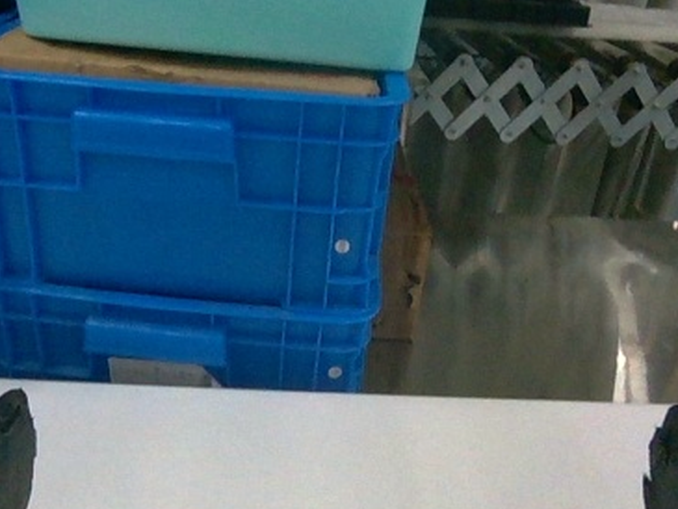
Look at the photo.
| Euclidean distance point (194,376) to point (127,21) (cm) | 26.8 |
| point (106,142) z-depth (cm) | 46.6 |
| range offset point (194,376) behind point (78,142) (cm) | 9.9 |
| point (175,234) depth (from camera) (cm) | 51.4 |
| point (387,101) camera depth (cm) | 47.4 |
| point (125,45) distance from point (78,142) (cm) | 10.7 |
